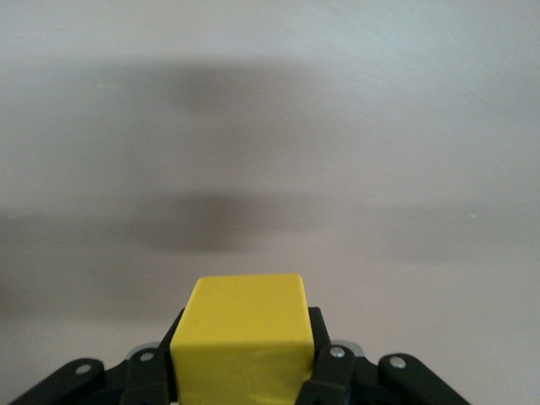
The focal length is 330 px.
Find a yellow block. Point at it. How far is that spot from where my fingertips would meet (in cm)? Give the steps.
Where the fingertips would meet: at (250, 322), depth ≈ 16.4 cm
Yellow block: at (242, 341), depth ≈ 11.2 cm
Ahead = object depth - fingertip depth = 11.2 - 16.4 = -5.2 cm
Right of the fingertips ≈ 0.1 cm
Down from the fingertips ≈ -1.3 cm
Straight-line distance = √(ahead² + right² + down²) = √((-5.2)² + 0.1² + (-1.3)²) = 5.4 cm
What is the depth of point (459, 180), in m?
0.259
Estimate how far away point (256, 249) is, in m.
0.293
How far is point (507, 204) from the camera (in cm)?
26.5
